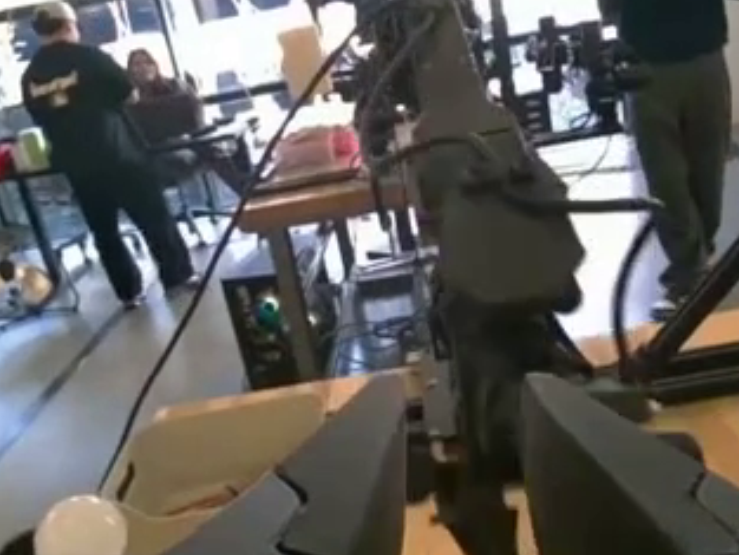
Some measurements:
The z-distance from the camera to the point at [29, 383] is 351.6 cm.
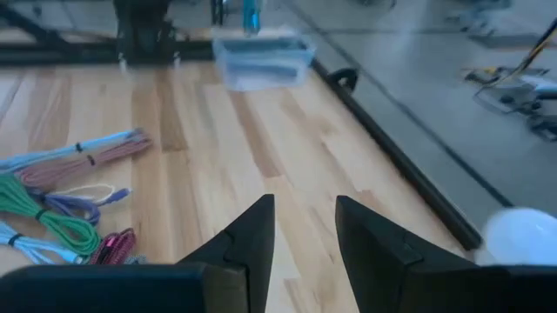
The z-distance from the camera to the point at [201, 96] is 54.2 cm.
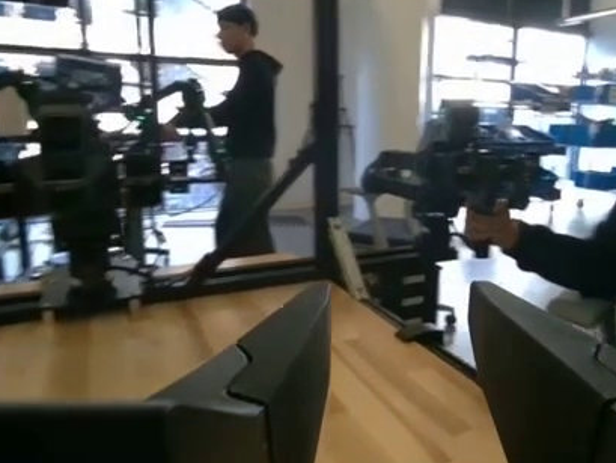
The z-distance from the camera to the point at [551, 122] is 490.4 cm.
